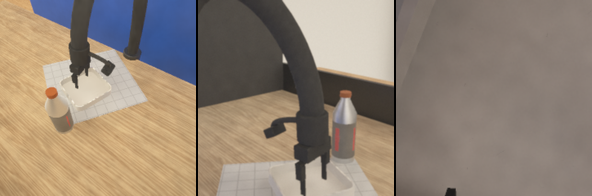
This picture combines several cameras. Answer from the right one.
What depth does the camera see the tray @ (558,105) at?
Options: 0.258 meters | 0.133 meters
0.133 meters
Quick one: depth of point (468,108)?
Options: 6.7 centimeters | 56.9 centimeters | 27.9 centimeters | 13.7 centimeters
13.7 centimeters
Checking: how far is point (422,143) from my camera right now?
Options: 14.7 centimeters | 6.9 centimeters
14.7 centimeters
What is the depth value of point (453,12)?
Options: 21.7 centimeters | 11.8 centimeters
11.8 centimeters
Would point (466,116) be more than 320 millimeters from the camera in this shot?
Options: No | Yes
No
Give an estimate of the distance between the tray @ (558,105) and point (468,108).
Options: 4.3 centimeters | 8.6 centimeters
4.3 centimeters
